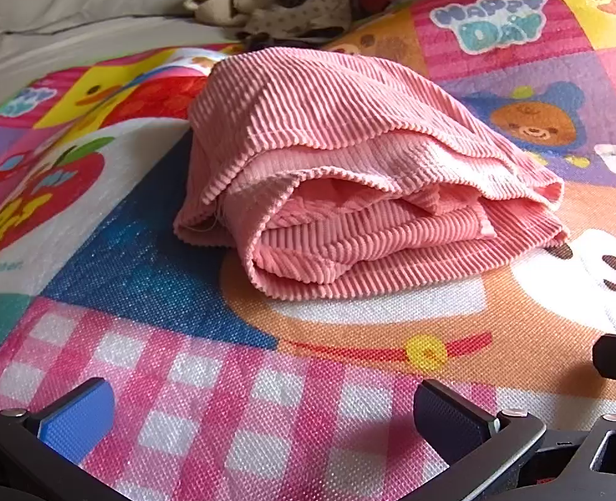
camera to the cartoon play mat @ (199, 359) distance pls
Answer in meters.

0.169 m

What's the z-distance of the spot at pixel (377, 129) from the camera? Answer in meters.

0.205 m

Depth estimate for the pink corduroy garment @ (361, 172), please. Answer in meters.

0.195 m

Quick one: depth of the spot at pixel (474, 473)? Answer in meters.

0.070 m

